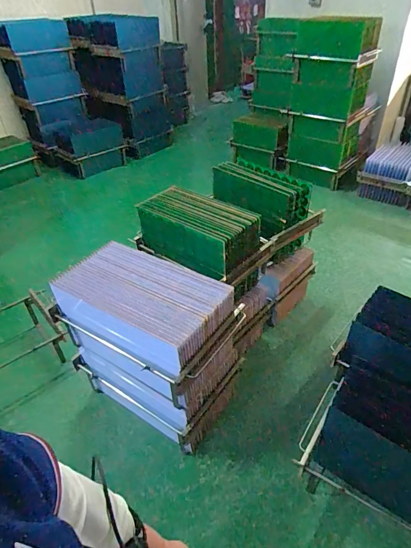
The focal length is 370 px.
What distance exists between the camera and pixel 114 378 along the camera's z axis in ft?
5.354

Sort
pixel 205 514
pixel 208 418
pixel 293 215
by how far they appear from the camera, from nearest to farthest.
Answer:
pixel 205 514 → pixel 208 418 → pixel 293 215

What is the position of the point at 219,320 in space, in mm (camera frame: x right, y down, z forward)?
(53, 168, 1316)

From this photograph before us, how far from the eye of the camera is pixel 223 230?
1574mm

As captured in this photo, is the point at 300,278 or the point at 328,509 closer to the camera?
the point at 328,509

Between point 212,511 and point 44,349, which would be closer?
point 212,511

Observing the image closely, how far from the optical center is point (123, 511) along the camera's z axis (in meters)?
0.516

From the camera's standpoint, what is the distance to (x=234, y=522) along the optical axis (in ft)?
4.428

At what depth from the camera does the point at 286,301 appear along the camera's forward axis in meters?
2.132

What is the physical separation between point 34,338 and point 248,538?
1.544 metres

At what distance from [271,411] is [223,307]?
682mm

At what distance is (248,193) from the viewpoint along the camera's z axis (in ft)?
6.555

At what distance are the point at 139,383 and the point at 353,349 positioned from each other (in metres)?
0.965

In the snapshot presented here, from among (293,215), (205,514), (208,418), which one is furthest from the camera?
(293,215)

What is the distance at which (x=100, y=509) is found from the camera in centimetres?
45.9

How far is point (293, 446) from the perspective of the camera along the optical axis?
59.77 inches

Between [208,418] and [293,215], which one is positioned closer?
[208,418]

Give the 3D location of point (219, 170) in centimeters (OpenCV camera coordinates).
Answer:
(8.1, -56.6, 203.3)

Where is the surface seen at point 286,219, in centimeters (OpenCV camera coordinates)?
(42.1, -28.2, 191.7)

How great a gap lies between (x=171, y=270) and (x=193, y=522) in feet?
3.109

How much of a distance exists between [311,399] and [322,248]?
1.320 metres

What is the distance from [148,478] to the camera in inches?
59.27

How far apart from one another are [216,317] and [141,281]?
0.325m
